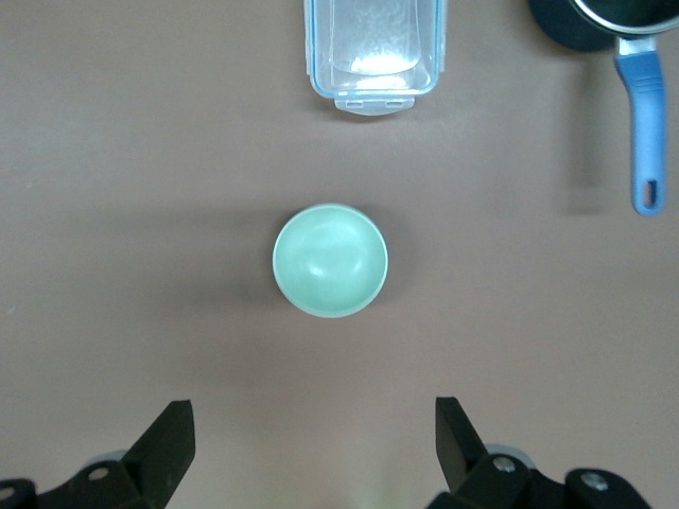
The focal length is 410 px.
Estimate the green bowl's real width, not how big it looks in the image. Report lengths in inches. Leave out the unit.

5.5

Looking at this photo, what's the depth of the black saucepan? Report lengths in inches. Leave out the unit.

15.3

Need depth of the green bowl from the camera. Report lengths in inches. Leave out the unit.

20.3

